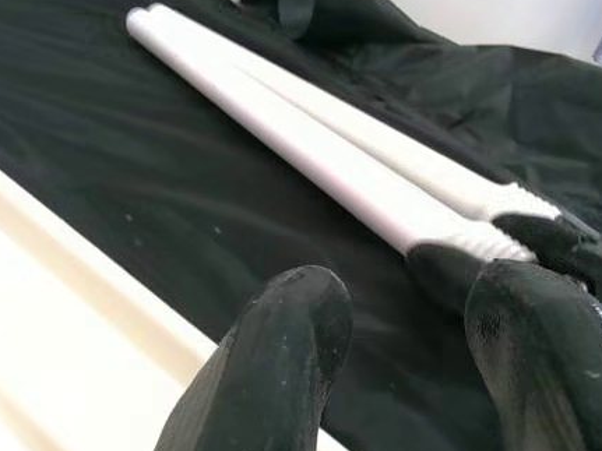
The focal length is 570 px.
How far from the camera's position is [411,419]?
0.20 meters

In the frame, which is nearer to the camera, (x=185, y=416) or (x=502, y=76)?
(x=185, y=416)

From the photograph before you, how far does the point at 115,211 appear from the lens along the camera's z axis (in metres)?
0.27

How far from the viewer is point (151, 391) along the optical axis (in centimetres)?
17.8

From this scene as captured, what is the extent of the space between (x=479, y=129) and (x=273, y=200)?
0.840 feet

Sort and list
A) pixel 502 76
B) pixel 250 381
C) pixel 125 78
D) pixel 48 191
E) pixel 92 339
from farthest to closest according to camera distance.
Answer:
1. pixel 502 76
2. pixel 125 78
3. pixel 48 191
4. pixel 92 339
5. pixel 250 381

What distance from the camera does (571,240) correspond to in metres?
0.25

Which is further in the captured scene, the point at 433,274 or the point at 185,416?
the point at 433,274

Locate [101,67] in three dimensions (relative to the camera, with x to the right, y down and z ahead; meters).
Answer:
(-0.131, -0.104, 0.398)

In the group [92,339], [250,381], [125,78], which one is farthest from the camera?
[125,78]

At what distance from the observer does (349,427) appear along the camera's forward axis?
0.641ft

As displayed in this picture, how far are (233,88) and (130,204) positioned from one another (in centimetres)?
12.4

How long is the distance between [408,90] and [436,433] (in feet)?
1.29

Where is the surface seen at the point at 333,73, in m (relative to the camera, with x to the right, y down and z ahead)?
(0.031, -0.140, 0.531)

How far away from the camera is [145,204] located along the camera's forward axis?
282mm

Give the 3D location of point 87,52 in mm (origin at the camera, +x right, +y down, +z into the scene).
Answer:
(-145, -119, 414)

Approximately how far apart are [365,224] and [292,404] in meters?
0.25

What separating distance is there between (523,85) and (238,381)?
53.0 centimetres

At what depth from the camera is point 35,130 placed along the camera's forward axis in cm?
31.5

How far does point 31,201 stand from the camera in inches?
9.36

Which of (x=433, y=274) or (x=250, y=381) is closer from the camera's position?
(x=250, y=381)

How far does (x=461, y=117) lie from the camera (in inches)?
19.68

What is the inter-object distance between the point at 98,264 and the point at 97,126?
0.14 meters
